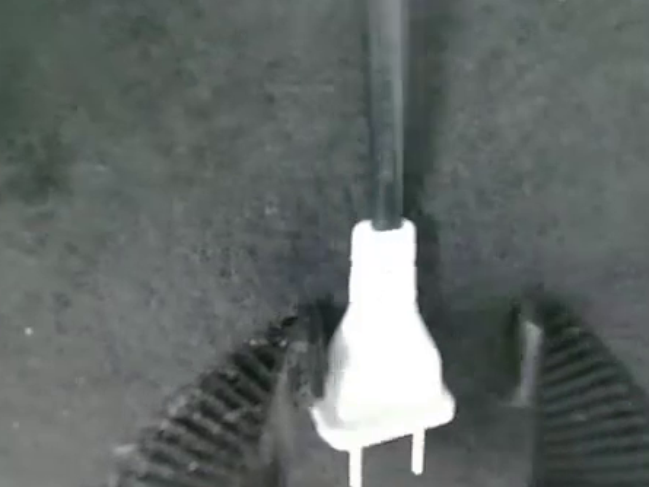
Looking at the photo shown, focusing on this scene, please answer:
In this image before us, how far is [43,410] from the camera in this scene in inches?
5.54

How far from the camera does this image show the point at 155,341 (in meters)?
0.126

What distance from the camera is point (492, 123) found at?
9.4 centimetres

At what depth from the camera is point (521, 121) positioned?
93mm

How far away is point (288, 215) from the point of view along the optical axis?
10.8 cm

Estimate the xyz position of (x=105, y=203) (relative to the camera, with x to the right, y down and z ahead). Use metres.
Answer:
(-0.036, -0.007, 0.112)

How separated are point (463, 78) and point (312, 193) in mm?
29

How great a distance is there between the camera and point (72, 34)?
97 mm

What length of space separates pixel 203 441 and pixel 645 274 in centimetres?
7.2

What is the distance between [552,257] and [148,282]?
69 mm

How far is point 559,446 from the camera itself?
0.288 feet

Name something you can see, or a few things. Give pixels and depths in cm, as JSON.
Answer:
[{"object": "plug", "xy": [381, 360], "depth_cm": 11.1}]

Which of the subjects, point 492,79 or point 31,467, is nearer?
point 492,79

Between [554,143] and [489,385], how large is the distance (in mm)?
48

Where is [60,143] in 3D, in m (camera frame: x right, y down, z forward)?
(-0.041, -0.016, 0.107)

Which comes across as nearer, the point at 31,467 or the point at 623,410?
the point at 623,410

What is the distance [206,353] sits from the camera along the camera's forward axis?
0.126 metres
